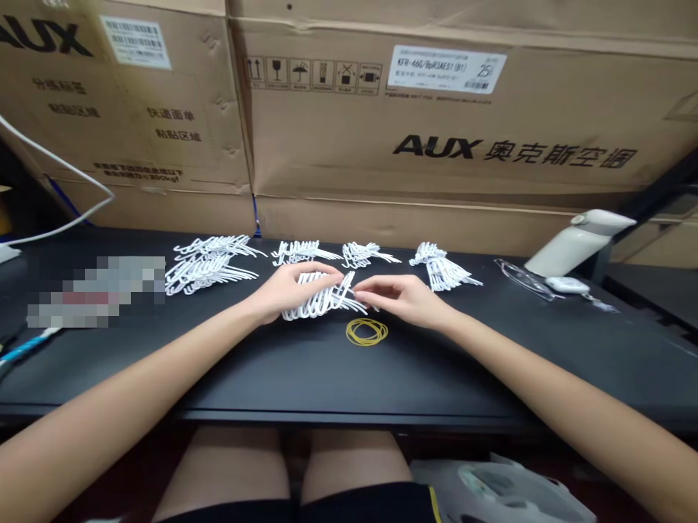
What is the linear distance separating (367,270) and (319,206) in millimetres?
196

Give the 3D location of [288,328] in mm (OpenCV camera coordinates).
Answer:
(-85, 123, 311)

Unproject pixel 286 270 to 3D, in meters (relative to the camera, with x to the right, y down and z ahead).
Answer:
(-0.077, 0.014, 0.278)

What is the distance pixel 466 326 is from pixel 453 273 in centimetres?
16.1

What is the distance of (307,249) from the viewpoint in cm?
43.1

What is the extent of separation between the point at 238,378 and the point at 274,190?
395 millimetres

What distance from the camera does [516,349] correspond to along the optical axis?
0.241m

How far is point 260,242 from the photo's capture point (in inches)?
20.63

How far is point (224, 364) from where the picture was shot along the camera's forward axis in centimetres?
25.8

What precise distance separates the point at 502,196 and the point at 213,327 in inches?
21.98

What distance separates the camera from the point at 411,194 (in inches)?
17.60

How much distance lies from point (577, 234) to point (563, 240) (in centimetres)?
2.3

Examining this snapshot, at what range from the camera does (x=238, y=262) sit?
15.95 inches

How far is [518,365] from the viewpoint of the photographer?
0.756 ft

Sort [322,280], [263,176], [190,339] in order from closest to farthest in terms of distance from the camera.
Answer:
[190,339] → [322,280] → [263,176]

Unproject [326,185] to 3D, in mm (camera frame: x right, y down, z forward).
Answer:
(-42, -186, 422)

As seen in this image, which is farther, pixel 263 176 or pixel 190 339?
pixel 263 176

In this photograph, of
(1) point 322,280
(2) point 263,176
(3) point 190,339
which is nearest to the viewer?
(3) point 190,339

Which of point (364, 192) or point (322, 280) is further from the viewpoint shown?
point (364, 192)

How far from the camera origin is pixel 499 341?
0.246 m

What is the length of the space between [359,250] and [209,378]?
1.116ft

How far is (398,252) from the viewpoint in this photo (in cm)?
51.0
